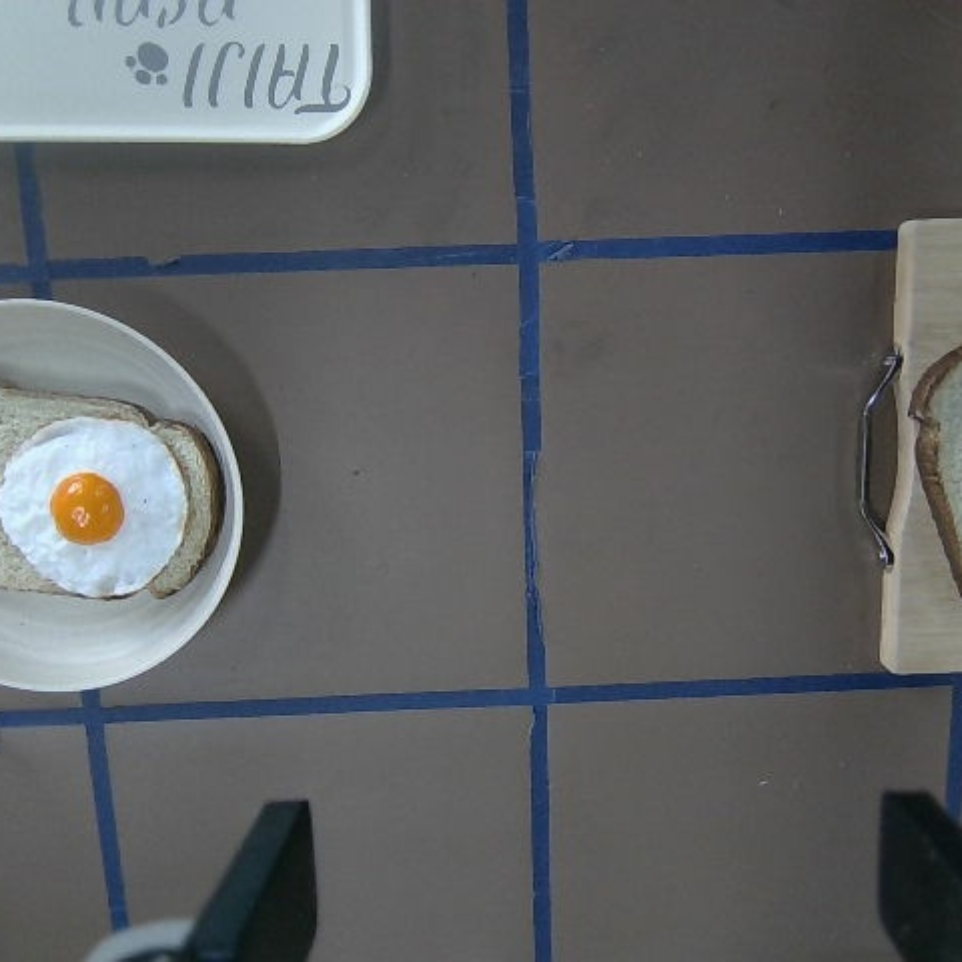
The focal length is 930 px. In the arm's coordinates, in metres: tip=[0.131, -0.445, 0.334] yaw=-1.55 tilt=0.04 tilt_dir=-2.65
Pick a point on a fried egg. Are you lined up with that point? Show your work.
Fried egg: pixel (91, 506)
Spot straight below the gripper: (533, 507)
Error right in the image ≈ -0.220 m
Error up in the image ≈ 0.011 m
Image right, in the arm's axes = (cos(yaw), sin(yaw)) = (cos(-1.55), sin(-1.55)) = (0.021, -1.000)
Image up, in the arm's axes = (-sin(yaw), cos(yaw)) = (1.000, 0.021)
Move = error right × image right + error up × image up = -0.220 × (0.021, -1.000) + 0.011 × (1.000, 0.021) = (0.006, 0.220) m
Goal = tip + move = (0.131, -0.445) + (0.006, 0.220) = (0.137, -0.225) m
Length of the move = √(0.006² + 0.220²) = 0.220 m
Lined up (within 0.02 m)? 0.220 ≥ 0.02, so no
